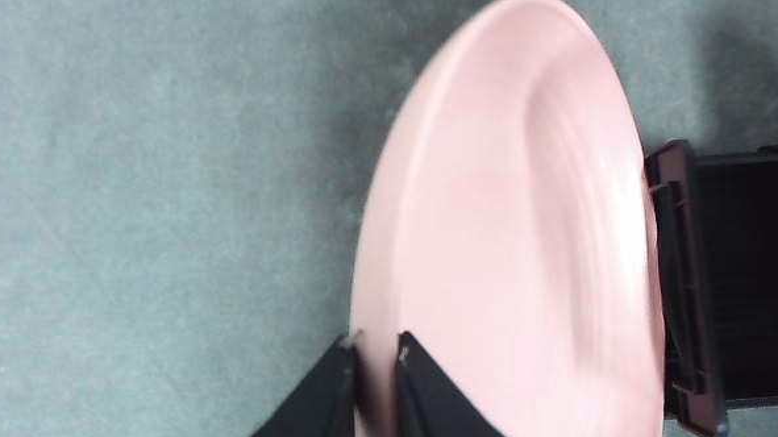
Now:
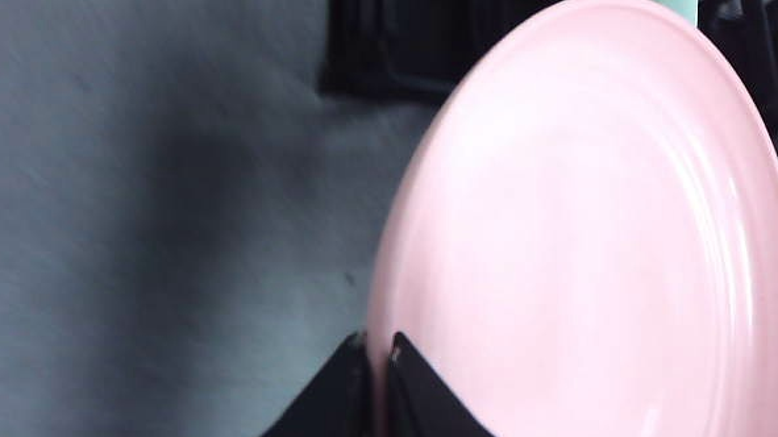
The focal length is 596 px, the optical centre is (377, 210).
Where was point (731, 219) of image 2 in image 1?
out of view
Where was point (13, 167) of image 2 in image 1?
out of view
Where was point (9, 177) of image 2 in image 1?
out of view
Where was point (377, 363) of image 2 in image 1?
on the gripper
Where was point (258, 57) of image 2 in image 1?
hidden
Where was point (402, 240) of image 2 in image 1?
moved
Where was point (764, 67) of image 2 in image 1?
out of view
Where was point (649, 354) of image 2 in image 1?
out of view
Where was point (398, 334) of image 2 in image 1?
on the gripper
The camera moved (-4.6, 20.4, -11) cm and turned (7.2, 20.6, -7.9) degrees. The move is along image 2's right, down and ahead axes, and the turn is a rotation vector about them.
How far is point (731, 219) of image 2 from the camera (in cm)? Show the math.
Same point in image 1: out of view, so can't triangulate
Depth by eye: about 21.1 cm
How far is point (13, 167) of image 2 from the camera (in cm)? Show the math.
Same point in image 1: out of view, so can't triangulate
Depth by eye: about 29.9 cm
